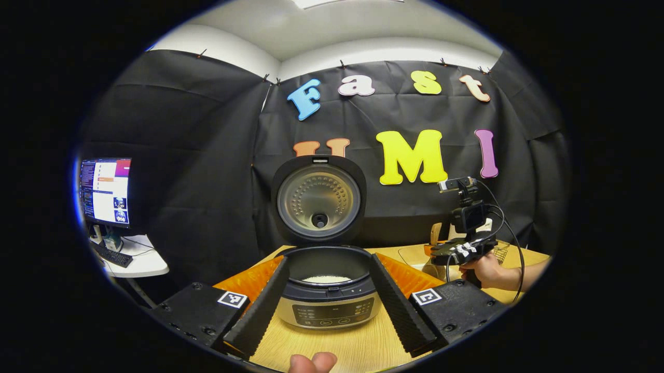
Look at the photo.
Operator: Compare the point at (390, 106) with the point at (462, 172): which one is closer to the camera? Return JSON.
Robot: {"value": "point at (462, 172)"}
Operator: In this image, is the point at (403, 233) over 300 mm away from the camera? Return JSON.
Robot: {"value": true}
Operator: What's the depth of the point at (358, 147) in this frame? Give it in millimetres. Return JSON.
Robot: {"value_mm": 796}
